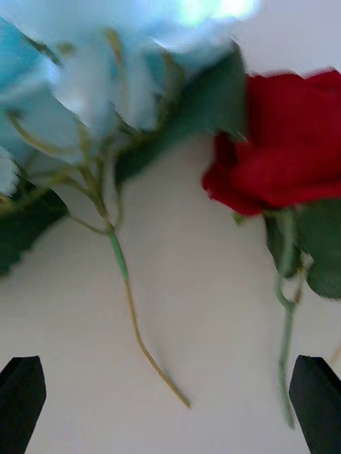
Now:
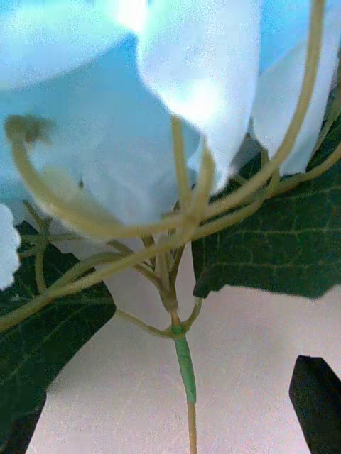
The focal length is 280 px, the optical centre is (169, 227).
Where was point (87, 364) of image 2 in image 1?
[59, 266]
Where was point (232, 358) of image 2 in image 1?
[156, 259]
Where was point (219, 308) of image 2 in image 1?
[143, 225]
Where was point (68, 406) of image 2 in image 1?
[50, 295]
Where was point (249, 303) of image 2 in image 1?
[163, 221]
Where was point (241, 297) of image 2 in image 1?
[156, 217]
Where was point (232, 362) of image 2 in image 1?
[157, 262]
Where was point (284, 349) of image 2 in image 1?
[191, 252]
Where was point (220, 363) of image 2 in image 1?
[148, 263]
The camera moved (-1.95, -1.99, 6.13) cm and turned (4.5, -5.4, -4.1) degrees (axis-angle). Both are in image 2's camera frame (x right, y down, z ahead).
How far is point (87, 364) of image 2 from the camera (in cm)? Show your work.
In image 1: (59, 266)
Lens distortion: small
Without the rotation = (59, 266) rotated by (-4.5, 5.4, 4.1) degrees = (84, 280)
Parallax in y = 280 - 364 = -84 px
Pixels from centre = 280 - 227 = 53 px
Depth = (focal length * move down - pixels from centre * move ahead) / parallax = (280 * (-1.99) - 53 * 6.13) / (-84) = (-557.2 - 324.89) / (-84) = -882.09 / (-84) = 10.5 cm
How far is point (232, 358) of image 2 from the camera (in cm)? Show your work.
In image 1: (156, 259)
Lens distortion: small
Without the rotation = (156, 259) rotated by (-4.5, 5.4, 4.1) degrees = (179, 281)
Parallax in y = 281 - 358 = -77 px
Pixels from centre = 281 - 227 = 54 px
Depth = (focal length * move down - pixels from centre * move ahead) / parallax = (280 * (-1.99) - 54 * 6.13) / (-77) = (-557.2 - 331.02) / (-77) = -888.22 / (-77) = 11.5 cm
